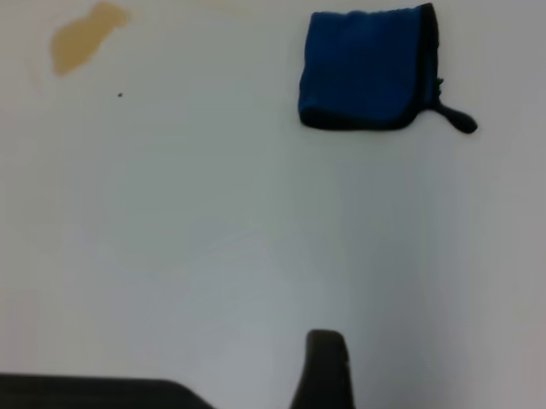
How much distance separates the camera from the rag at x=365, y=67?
about 21.4 in
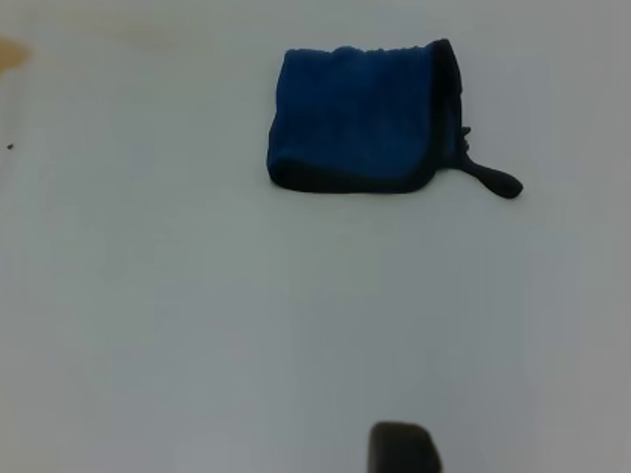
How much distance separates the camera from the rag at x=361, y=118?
about 23.2 in
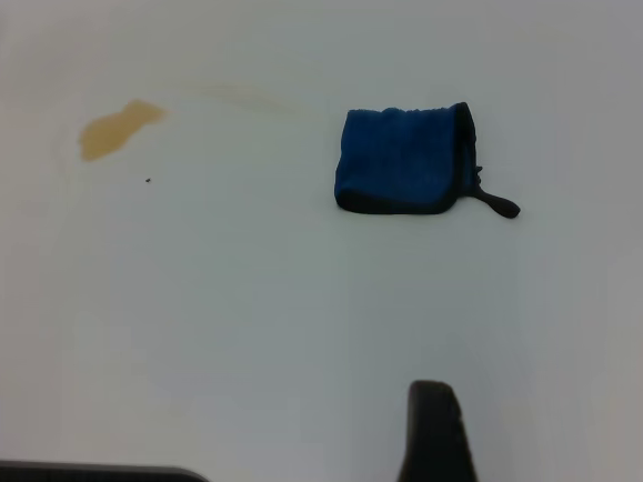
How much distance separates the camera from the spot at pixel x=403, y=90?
about 25.4 in
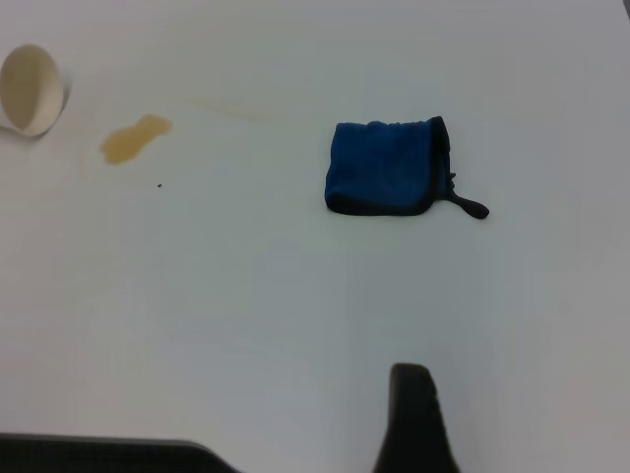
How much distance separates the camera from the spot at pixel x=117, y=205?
about 23.0 in
